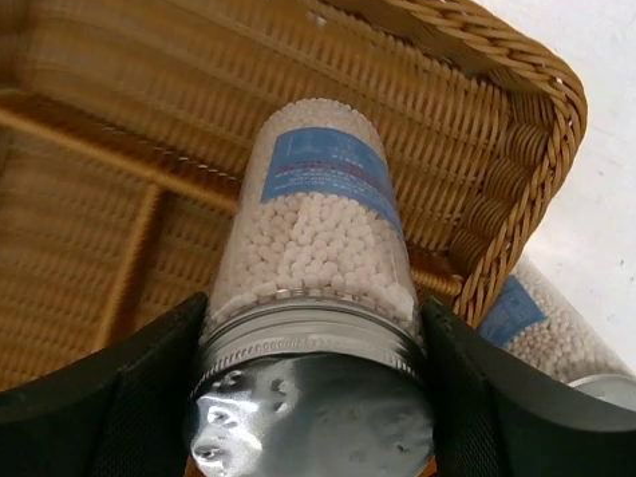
What's nearer the camera in this picture, point (x=429, y=177) or point (x=339, y=261)? Return JSON.
Answer:
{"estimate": "point (x=339, y=261)"}
depth check: point (x=162, y=473) vs point (x=166, y=19), which is farther
Return JSON.
Answer:
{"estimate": "point (x=166, y=19)"}
What is the depth value of point (x=178, y=276) in centimetres? A rough figure will do. Return JSON.
Answer:
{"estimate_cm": 34}
So how far away from us is point (x=467, y=192) in this picture in centimetres? A rough figure will do. Return JSON.
Answer:
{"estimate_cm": 32}
How far into the scene is point (x=625, y=3), counting from the camera in centimetres? A rough figure will do. Return JSON.
Answer:
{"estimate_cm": 29}
Give me the direct distance from point (x=339, y=261) to point (x=625, y=3). Answer in centimetres. A rough figure will do. Return JSON.
Answer:
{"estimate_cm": 27}
dist point (x=467, y=192) to point (x=178, y=276) in centimetres? A rough figure will do. Return JSON.
Answer:
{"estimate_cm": 19}
